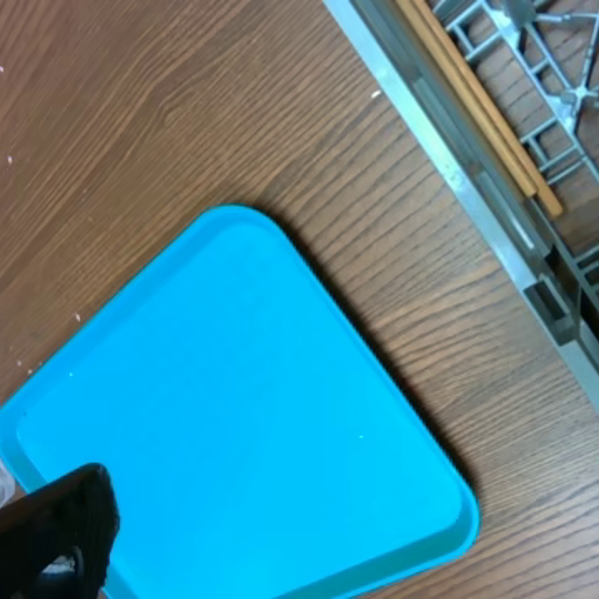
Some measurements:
Input: To bring the chopsticks at (x=485, y=115) and the gripper together by moving only the gripper, which way should it go in the camera view: left or right?
1) right
2) left
Output: 1) right
Input: Seen from the camera, to align the gripper with the chopsticks at (x=485, y=115), should I move the gripper right or left?
1) right
2) left
Output: 1) right
